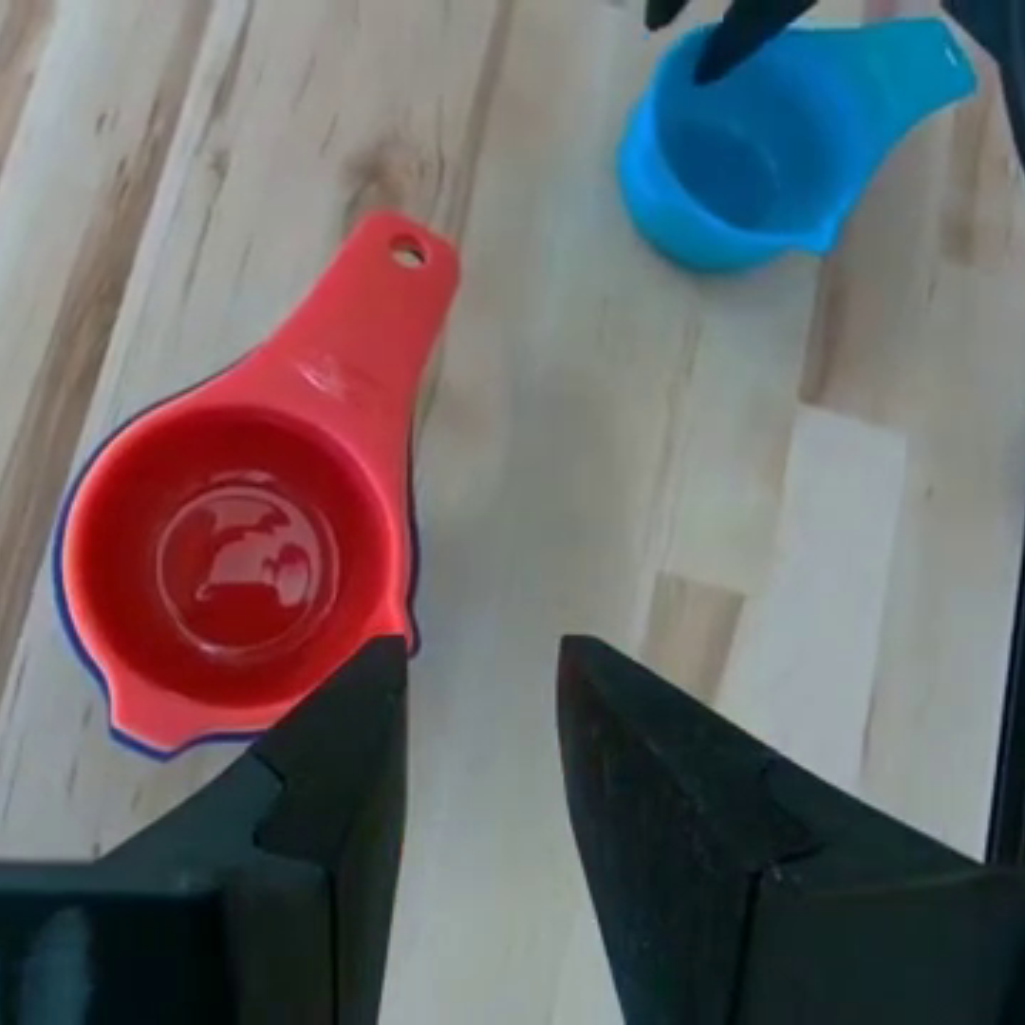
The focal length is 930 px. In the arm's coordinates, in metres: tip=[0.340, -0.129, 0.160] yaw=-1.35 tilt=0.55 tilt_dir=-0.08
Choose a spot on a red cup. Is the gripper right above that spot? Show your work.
Red cup: at (240, 565)
Going straight down, the gripper lands at: (342, 684)
Offset right in the picture ≈ -0.031 m
Offset up in the picture ≈ 0.032 m
Picture right, in the arm's axes = (cos(yaw), sin(yaw)) = (cos(-1.35), sin(-1.35)) = (0.219, -0.976)
Picture up, in the arm's axes = (-sin(yaw), cos(yaw)) = (0.976, 0.219)
Move = offset right * picture right + offset up * picture up = -0.031 * (0.219, -0.976) + 0.032 * (0.976, 0.219) = (0.024, 0.037) m
New position = tip + move = (0.340, -0.129) + (0.024, 0.037) = (0.364, -0.092) m
Length of the move = sqrt(0.024^2 + 0.037^2) = 0.044 m
Lined up (within 0.02 m)? 0.044 >= 0.02, so no
